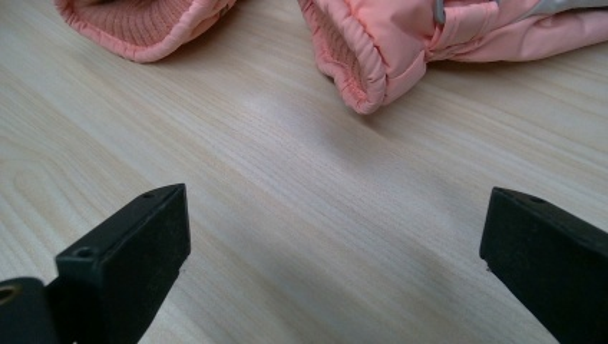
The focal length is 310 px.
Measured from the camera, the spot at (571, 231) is 6.3 cm away.
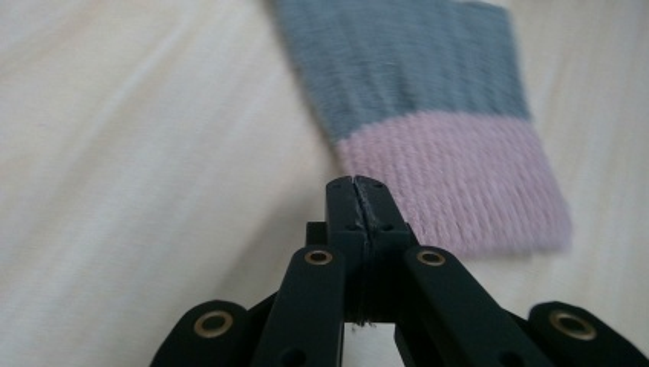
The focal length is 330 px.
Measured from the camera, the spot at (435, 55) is 15.4 cm away.
